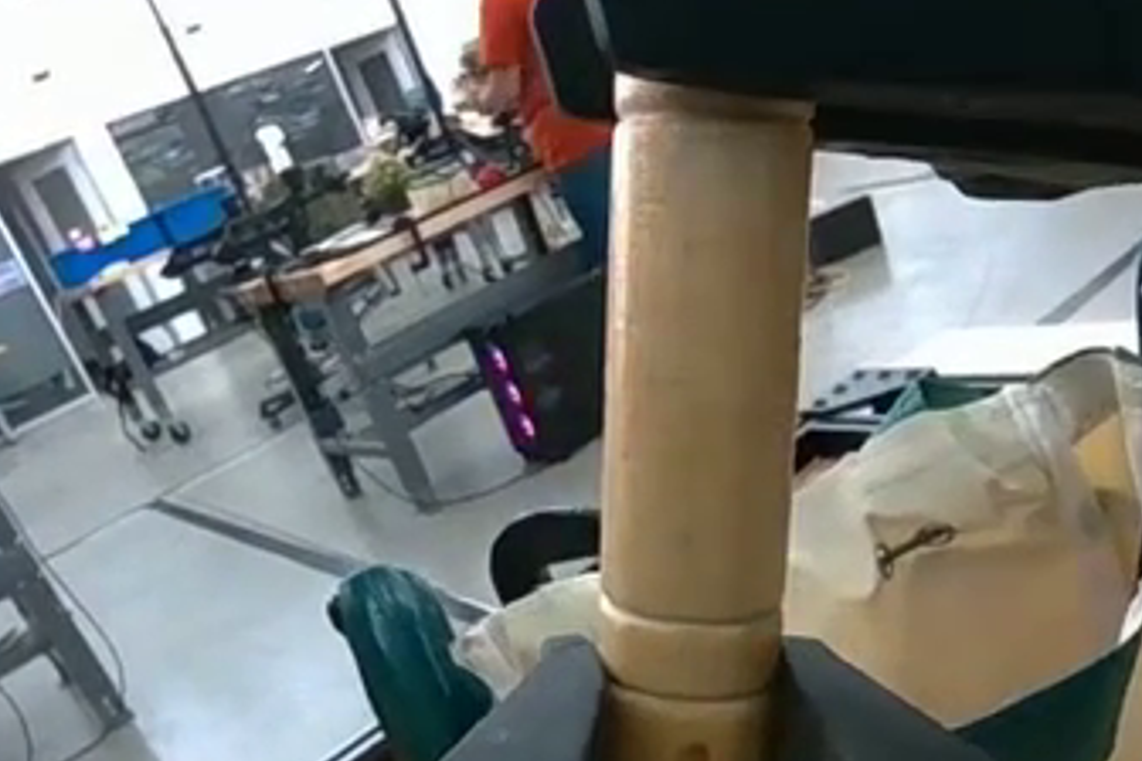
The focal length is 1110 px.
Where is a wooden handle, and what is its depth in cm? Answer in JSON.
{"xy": [712, 151], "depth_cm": 9.2}
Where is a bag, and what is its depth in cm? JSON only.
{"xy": [1068, 569], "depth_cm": 28.5}
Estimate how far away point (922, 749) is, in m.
0.08
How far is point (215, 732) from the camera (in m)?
2.71
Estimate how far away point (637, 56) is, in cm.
9.1
